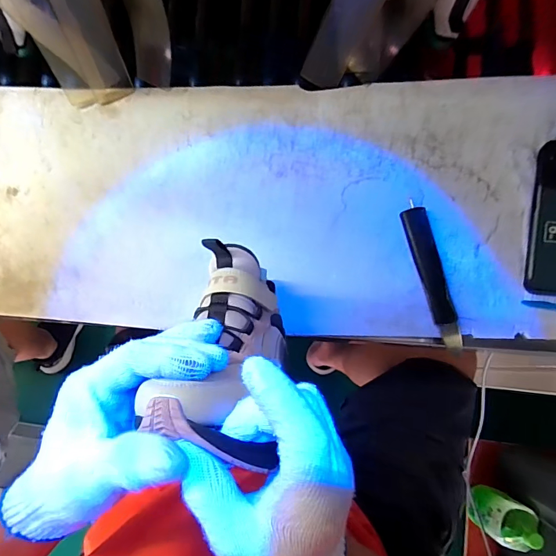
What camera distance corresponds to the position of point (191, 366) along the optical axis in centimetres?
24.0

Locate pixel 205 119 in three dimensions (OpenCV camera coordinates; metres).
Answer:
(-0.089, -0.189, 0.505)

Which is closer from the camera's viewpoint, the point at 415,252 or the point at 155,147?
the point at 415,252

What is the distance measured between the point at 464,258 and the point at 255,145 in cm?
27.3

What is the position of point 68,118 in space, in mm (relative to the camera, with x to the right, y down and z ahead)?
(-267, -200, 518)

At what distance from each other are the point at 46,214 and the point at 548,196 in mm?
576

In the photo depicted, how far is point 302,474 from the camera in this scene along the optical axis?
195 mm

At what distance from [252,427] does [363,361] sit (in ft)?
2.048

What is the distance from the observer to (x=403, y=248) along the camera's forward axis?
0.461 metres

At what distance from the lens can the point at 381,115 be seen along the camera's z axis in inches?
19.49

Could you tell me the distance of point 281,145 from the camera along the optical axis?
49.5 cm

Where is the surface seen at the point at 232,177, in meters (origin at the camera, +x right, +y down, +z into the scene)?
(-0.056, -0.117, 0.488)

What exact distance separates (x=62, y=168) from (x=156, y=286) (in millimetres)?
200

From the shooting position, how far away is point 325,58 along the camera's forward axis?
470mm

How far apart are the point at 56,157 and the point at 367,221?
1.297ft

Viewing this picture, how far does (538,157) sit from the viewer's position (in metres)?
0.466

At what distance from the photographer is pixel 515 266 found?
1.480 ft

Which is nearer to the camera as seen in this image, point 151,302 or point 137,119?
point 151,302

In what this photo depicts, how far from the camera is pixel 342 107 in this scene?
0.499m

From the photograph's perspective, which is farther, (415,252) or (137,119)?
(137,119)
